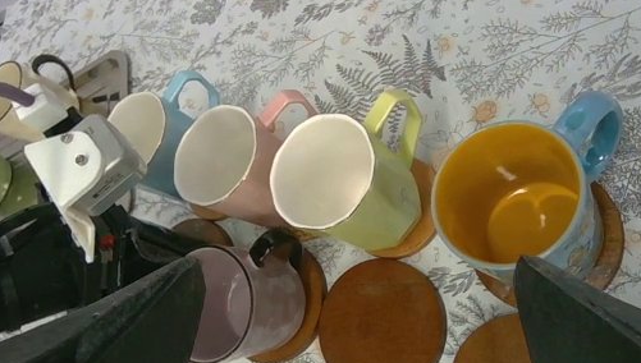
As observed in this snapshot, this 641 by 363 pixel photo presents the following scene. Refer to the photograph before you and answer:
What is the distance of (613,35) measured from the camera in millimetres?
417

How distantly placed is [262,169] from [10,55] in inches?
27.44

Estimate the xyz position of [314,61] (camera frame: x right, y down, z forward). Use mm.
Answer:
(-6, -122, 571)

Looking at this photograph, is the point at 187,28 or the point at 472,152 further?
the point at 187,28

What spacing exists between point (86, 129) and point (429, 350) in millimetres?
279

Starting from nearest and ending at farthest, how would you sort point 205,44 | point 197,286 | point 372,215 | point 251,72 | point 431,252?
point 197,286
point 372,215
point 431,252
point 251,72
point 205,44

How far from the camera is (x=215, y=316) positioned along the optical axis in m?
0.41

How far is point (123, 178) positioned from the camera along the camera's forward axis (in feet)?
1.02

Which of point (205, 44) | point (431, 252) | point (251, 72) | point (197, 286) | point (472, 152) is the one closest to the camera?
point (197, 286)

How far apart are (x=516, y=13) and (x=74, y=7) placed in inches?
26.36

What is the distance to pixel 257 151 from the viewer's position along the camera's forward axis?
407 millimetres

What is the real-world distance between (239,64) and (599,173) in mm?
405

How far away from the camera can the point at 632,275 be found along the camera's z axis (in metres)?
0.36

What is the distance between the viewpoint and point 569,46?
0.43 metres

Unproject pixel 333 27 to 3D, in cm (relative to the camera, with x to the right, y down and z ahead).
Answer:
(1.4, -15.7, 57.3)

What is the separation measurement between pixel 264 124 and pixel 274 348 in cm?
18.7

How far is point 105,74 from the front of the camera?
757 mm

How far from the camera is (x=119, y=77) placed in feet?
2.42

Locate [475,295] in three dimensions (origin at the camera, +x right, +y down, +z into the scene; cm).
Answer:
(11.9, 8.8, 41.3)

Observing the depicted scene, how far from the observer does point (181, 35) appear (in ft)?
2.30

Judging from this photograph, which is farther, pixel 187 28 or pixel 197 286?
pixel 187 28

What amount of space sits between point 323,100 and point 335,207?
0.651 feet

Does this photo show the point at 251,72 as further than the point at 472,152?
Yes
